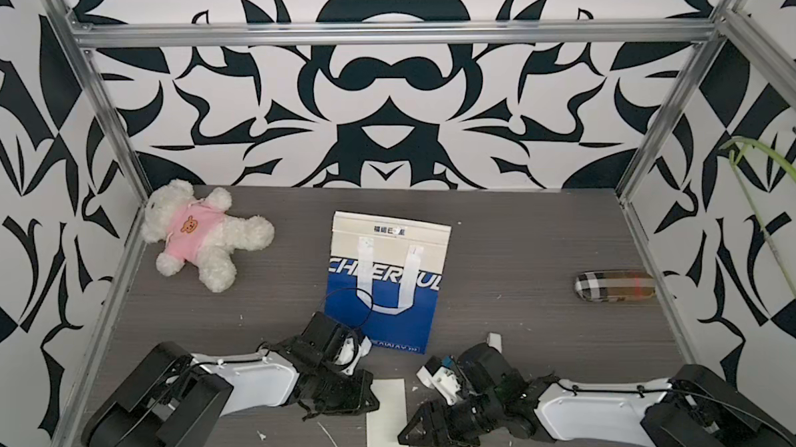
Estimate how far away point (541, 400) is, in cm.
65.0
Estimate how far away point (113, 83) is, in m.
1.02
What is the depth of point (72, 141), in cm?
98.7
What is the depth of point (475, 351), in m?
0.74
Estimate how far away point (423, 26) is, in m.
0.95
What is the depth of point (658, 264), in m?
1.16
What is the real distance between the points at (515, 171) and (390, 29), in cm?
47.9
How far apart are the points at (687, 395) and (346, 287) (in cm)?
51.4
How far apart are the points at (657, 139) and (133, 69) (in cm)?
112.1
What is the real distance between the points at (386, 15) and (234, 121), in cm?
40.5
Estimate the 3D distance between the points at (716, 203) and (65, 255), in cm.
124.4
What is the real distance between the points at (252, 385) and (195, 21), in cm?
70.9
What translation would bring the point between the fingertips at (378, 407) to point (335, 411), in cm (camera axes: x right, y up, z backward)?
-7.1, 1.4, 6.7
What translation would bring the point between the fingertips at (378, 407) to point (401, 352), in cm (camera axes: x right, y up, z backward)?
4.3, 8.7, -4.1
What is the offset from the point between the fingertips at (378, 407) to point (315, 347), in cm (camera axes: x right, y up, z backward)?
-9.6, 13.4, 14.1
